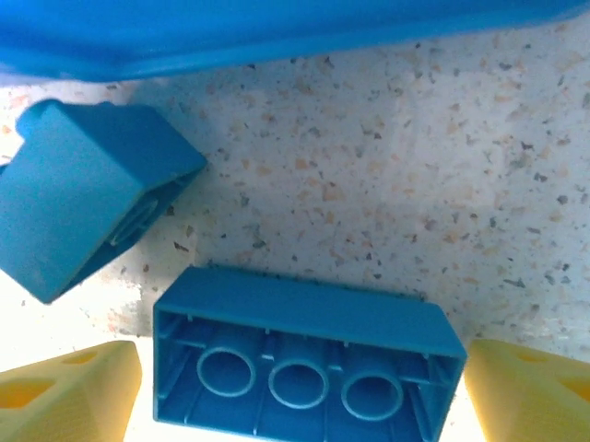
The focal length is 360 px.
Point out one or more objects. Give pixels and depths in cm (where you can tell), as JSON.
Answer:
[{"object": "speckled tabletop", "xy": [395, 184], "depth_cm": 8.5}, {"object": "shallow bright-blue plastic tray", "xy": [277, 28]}, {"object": "light-blue studded plastic brick", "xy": [305, 359], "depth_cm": 7.5}]

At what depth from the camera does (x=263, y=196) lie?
0.09m

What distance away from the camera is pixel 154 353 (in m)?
0.08

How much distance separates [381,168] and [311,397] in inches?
2.14

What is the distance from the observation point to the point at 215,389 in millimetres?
79

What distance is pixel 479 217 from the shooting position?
0.282 feet

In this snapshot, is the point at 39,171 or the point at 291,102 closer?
the point at 39,171

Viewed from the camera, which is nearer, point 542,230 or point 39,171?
point 39,171

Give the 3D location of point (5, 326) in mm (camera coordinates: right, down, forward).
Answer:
(-87, 30, 107)

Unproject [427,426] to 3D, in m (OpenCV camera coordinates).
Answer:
(0.029, 0.045, 0.080)

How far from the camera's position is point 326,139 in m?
0.08

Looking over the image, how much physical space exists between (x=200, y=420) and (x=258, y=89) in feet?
0.25

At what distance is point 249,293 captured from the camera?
0.08 m

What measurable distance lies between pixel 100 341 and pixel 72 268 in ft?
0.18

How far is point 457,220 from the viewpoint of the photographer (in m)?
0.09

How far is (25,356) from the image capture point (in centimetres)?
11.0

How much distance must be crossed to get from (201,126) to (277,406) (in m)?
0.07
